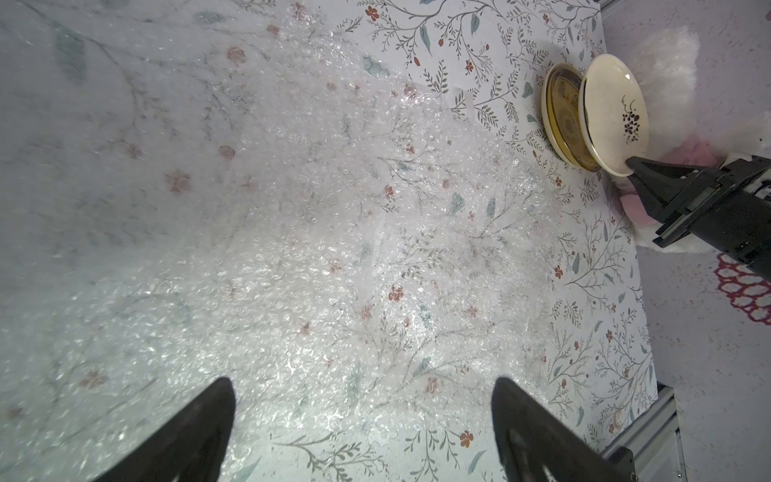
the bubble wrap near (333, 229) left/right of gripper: left
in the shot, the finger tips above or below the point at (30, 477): above
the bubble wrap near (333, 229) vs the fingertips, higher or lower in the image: higher
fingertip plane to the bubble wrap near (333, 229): 5.8 inches
